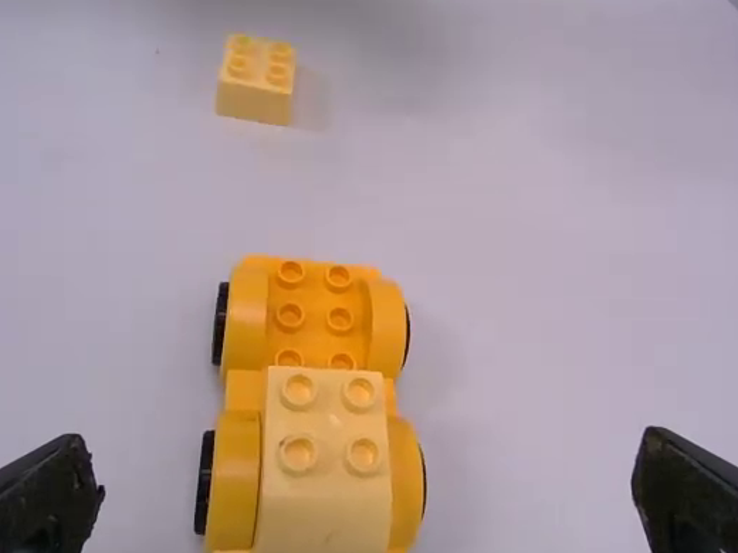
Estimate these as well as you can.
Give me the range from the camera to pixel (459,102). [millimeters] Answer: 297 millimeters
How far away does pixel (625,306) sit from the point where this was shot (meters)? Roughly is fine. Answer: 0.25 meters
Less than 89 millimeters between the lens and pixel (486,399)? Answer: No
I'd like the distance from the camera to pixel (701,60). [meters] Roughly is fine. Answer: 0.40 meters
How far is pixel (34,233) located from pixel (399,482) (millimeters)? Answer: 151 millimeters
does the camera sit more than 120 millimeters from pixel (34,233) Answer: Yes
